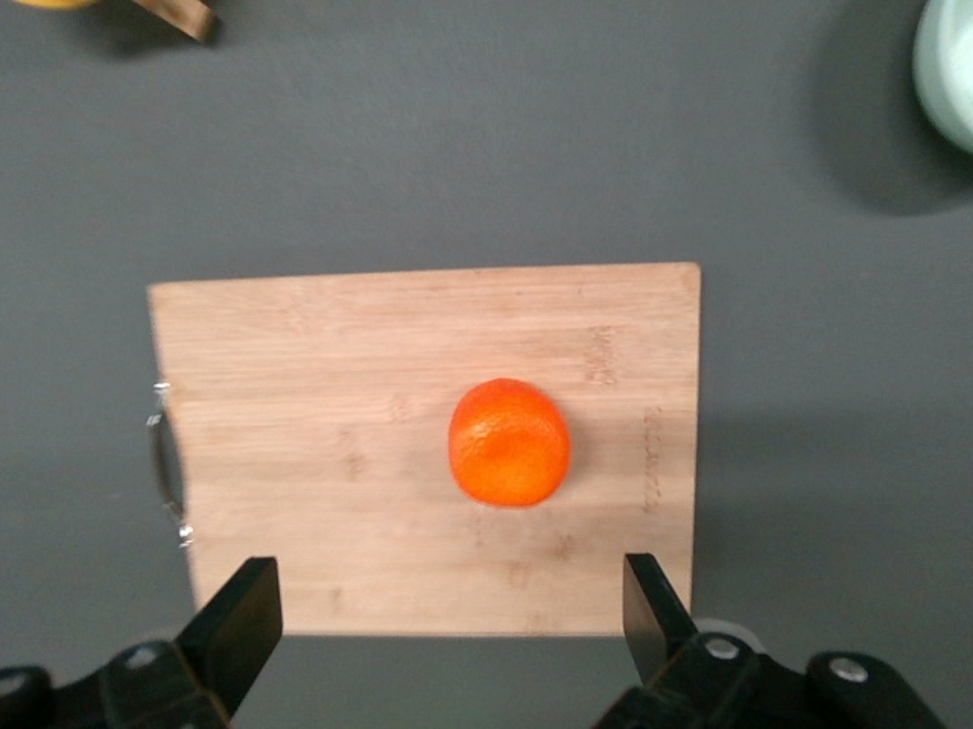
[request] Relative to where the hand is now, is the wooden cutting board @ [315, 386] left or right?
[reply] Left.
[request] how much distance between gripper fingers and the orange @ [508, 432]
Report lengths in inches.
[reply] Roughly 5.7 inches.
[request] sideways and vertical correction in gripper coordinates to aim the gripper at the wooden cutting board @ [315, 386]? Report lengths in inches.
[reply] 3.9 inches left, then 1.4 inches up.
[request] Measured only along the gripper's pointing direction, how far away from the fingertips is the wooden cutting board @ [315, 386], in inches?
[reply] Roughly 8.1 inches.
